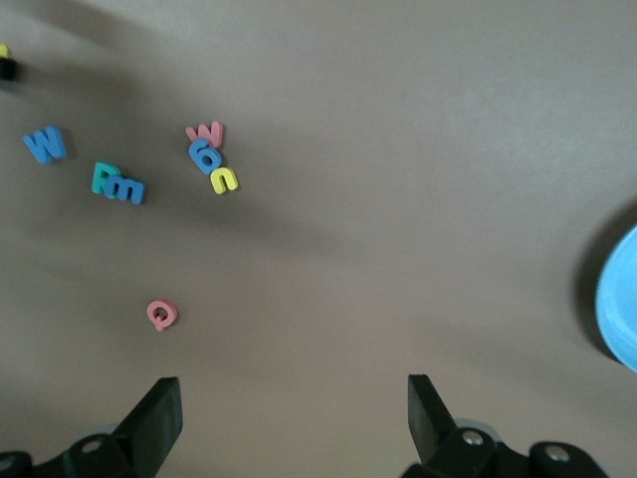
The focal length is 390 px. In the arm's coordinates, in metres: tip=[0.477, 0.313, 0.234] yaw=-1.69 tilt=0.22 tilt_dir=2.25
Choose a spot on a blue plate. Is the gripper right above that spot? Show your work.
Blue plate: pixel (615, 303)
Spot straight below the gripper: (343, 235)
Gap right in the image: about 0.263 m
Gap up in the image: about -0.059 m
Image right, in the arm's axes = (cos(yaw), sin(yaw)) = (cos(-1.69), sin(-1.69)) = (-0.119, -0.993)
Image up, in the arm's axes = (-sin(yaw), cos(yaw)) = (0.993, -0.119)
Move = gap right * image right + gap up * image up = 0.263 * (-0.119, -0.993) + (-0.059) * (0.993, -0.119) = (-0.090, -0.254) m
Target = tip + move = (0.477, 0.313) + (-0.090, -0.254) = (0.387, 0.059) m
Length of the move = sqrt((-0.090)^2 + (-0.254)^2) = 0.269 m
Lined up (within 0.02 m)? 0.269 >= 0.02, so no
